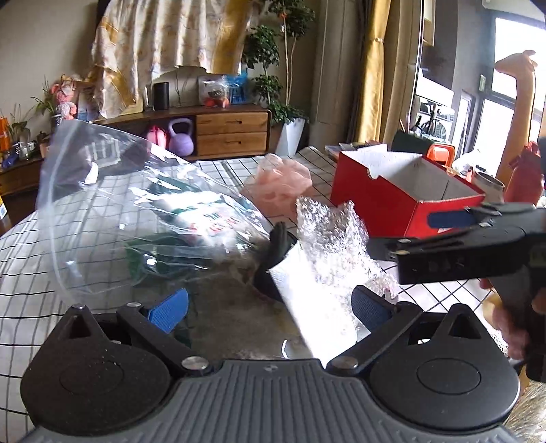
Weighing the napkin near [306, 300] against the steel cup near [487, 183] for camera distance, the nearer is the napkin.
From the lens, the surface at [179, 331] is about 0.21 meters away.
distance from the surface at [328, 347] to the surface at [389, 235] is roughly 0.22 meters
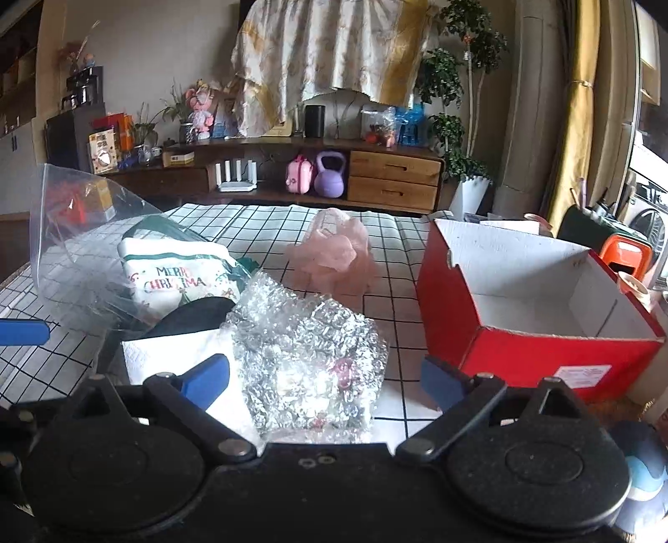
Weighing the white napkin near [175, 355] against the open red cardboard box near [538, 301] for camera distance, the nearer is the white napkin.
From the lens, the wooden sideboard near [271, 194] is about 1.73 meters away.
distance from the white napkin near [175, 355] to the open red cardboard box near [538, 301] is roughly 0.47 meters
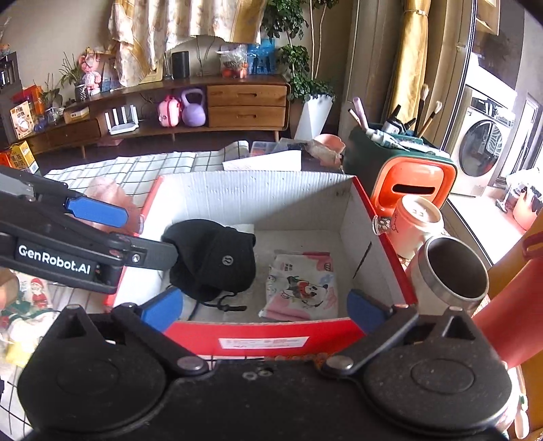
Weighing the pink mug near [417, 217] against the steel cup near [455, 271] for camera distance, the nearer is the steel cup.
From the lens, the red-and-white cardboard box near [251, 200] is about 0.35 meters away.
distance from the black cap near [214, 258] to the steel cup near [455, 271] is roughly 0.28 meters
